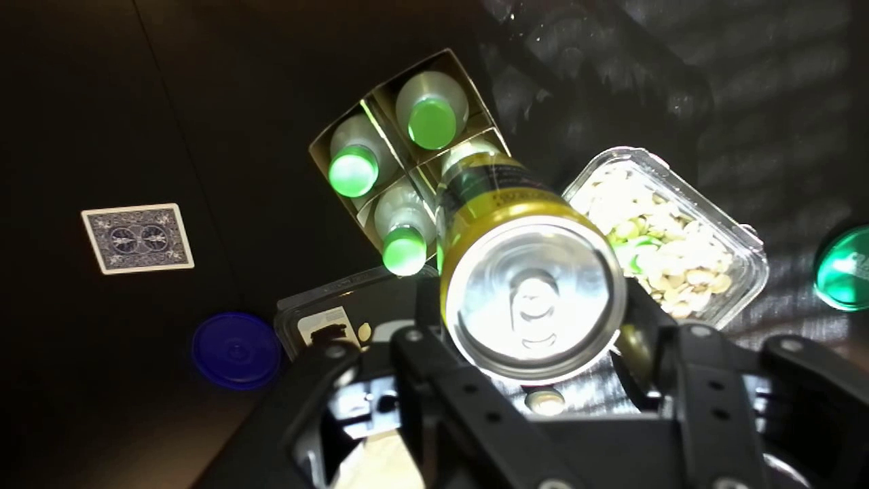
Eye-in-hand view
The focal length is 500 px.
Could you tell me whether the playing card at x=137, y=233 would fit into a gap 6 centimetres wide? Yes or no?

no

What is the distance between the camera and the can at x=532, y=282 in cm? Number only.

14.8

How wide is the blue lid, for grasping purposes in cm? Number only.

8.9

